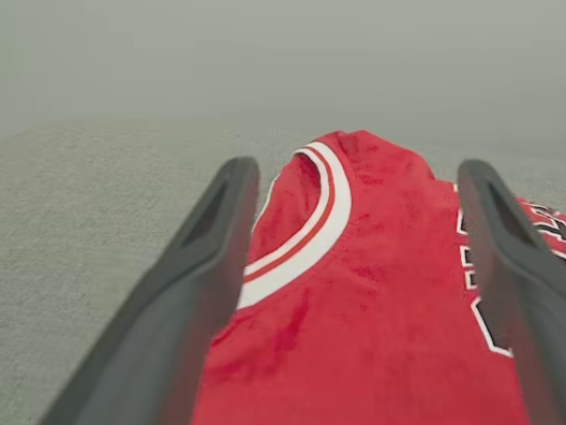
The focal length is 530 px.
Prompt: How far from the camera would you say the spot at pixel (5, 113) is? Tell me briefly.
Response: Measured from the camera, the spot at pixel (5, 113) is 87.4 centimeters away.

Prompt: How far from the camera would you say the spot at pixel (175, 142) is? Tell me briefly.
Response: Measured from the camera, the spot at pixel (175, 142) is 44.4 centimeters away.

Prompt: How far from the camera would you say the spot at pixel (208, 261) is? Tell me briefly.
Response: Measured from the camera, the spot at pixel (208, 261) is 8.7 centimeters away.

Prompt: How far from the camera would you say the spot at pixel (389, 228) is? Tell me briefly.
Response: Measured from the camera, the spot at pixel (389, 228) is 26.6 centimeters away.

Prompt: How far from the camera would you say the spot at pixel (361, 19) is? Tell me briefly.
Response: Measured from the camera, the spot at pixel (361, 19) is 63.6 centimeters away.

